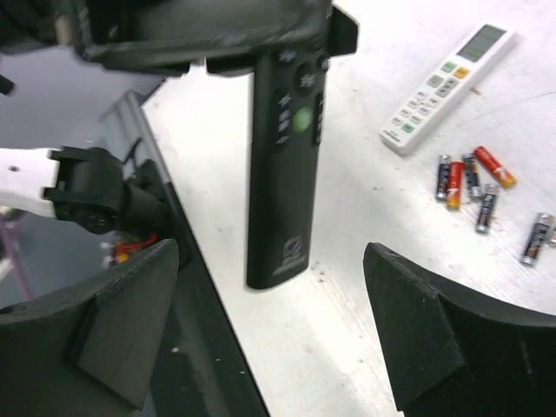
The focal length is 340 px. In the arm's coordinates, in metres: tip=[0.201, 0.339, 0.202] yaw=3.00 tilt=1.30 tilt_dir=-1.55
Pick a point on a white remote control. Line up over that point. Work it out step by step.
White remote control: at (479, 52)
Spot straight below the gripper: (269, 250)
Error right in the image ≈ 0.121 m
Error up in the image ≈ 0.215 m
Image right, in the arm's axes = (cos(yaw), sin(yaw)) = (cos(3.00), sin(3.00)) = (-0.990, 0.141)
Image up, in the arm's axes = (-sin(yaw), cos(yaw)) = (-0.141, -0.990)
Move = error right × image right + error up × image up = 0.121 × (-0.990, 0.141) + 0.215 × (-0.141, -0.990) = (-0.150, -0.196) m
New position = tip + move = (0.201, 0.339) + (-0.150, -0.196) = (0.051, 0.143) m
Length of the move = √((-0.150)² + (-0.196)²) = 0.247 m
Lined up to begin with (within 0.02 m)? 0.247 ≥ 0.02, so no
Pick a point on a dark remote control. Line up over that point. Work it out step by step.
Dark remote control: at (288, 84)
Spot straight below the gripper: (269, 250)
Error right in the image ≈ 0.031 m
Error up in the image ≈ 0.048 m
Image right, in the arm's axes = (cos(yaw), sin(yaw)) = (cos(3.00), sin(3.00)) = (-0.990, 0.141)
Image up, in the arm's axes = (-sin(yaw), cos(yaw)) = (-0.141, -0.990)
Move = error right × image right + error up × image up = 0.031 × (-0.990, 0.141) + 0.048 × (-0.141, -0.990) = (-0.037, -0.043) m
New position = tip + move = (0.201, 0.339) + (-0.037, -0.043) = (0.164, 0.296) m
Length of the move = √((-0.037)² + (-0.043)²) = 0.057 m
Lined up to begin with (within 0.02 m)? 0.057 ≥ 0.02, so no
